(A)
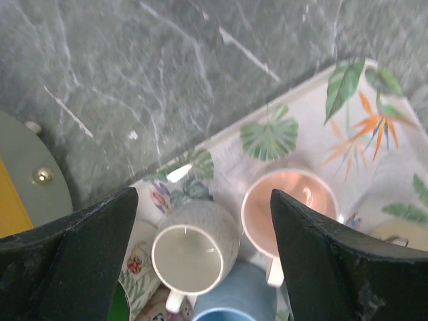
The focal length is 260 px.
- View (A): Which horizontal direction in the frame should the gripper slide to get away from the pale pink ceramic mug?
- left
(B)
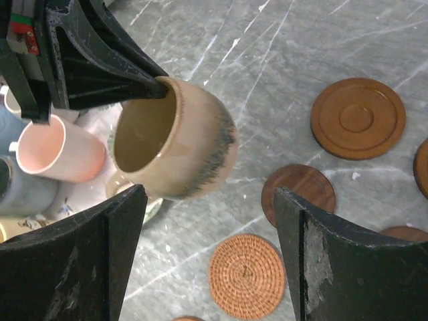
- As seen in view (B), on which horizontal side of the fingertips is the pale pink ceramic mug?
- left
